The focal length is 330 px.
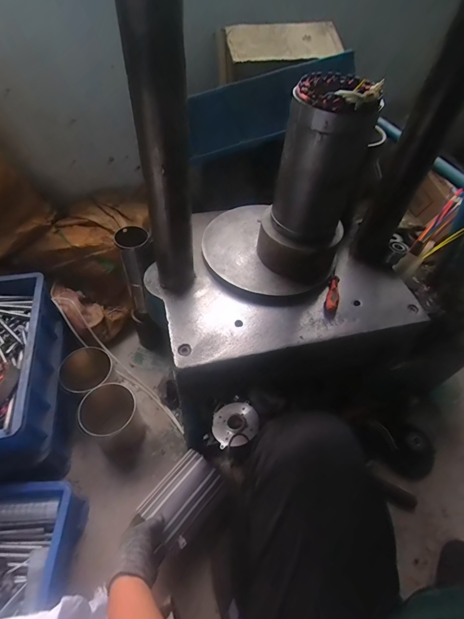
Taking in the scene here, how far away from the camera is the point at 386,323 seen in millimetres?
571

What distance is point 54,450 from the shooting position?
815 millimetres

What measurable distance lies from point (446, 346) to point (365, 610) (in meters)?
0.636

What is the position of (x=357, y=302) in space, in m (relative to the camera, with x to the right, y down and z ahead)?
(0.234, -0.013, 0.606)

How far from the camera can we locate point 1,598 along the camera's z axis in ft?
1.911

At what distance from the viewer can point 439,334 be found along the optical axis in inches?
30.55

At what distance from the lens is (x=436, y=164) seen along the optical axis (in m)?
0.735

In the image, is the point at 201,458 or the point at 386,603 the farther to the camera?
the point at 201,458

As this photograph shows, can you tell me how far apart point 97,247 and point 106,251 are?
25mm

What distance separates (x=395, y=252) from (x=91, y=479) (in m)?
0.867

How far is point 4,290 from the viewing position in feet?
2.628

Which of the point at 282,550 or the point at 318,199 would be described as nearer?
the point at 282,550

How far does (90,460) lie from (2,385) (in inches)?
12.42

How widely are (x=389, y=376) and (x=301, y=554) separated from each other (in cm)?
54.6

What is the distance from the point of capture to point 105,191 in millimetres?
1064

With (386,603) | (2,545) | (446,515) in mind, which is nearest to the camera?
(386,603)

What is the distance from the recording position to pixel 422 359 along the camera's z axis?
2.674 feet

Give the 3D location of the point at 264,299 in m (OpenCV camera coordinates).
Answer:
(0.057, -0.019, 0.580)

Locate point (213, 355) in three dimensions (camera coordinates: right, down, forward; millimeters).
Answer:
(-29, 73, 511)

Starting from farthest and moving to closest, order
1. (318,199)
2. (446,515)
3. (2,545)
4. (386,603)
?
(446,515)
(2,545)
(318,199)
(386,603)

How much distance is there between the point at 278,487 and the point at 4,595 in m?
0.573

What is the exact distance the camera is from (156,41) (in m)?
0.326

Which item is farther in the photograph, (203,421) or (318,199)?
(203,421)
